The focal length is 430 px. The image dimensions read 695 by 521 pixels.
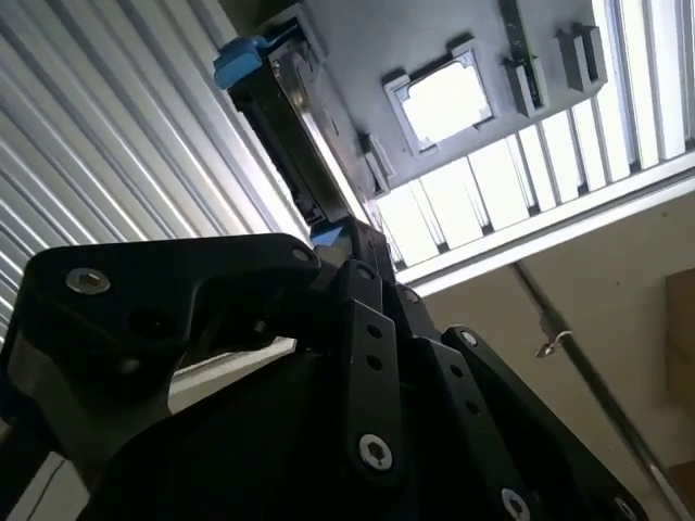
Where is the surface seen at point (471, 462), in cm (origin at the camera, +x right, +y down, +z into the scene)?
(2.0, 3.3, 6.8)

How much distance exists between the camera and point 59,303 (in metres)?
0.065

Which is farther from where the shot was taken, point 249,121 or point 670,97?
point 670,97

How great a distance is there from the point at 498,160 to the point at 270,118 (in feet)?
0.723

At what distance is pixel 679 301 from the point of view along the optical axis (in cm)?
111.3

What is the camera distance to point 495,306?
846 mm

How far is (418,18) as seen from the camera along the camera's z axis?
267mm

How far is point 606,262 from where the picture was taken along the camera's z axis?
3.498ft

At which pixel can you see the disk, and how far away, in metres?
[295, 114], 0.158 metres

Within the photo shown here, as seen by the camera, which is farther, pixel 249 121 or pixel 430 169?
pixel 430 169

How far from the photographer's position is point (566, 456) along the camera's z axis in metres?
0.081

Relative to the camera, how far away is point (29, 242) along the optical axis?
36.1 centimetres

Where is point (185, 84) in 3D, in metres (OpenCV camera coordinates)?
(-0.111, -0.121, 0.293)

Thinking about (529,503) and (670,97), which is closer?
(529,503)

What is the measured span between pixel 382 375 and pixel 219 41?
0.273 metres

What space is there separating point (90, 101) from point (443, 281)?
1.002 feet

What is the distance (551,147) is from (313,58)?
7.45 inches

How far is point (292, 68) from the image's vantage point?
6.47 inches
